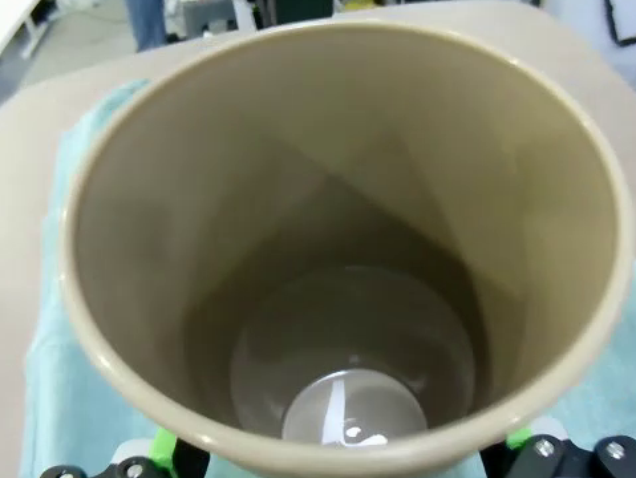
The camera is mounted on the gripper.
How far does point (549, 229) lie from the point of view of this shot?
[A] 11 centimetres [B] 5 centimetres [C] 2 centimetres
A
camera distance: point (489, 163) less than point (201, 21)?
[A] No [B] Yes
B
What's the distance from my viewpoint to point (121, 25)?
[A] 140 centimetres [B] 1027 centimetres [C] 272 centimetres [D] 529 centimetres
C
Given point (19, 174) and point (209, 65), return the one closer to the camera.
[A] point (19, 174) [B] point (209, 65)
B
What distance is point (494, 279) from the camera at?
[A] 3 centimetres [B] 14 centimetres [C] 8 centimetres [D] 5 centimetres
B
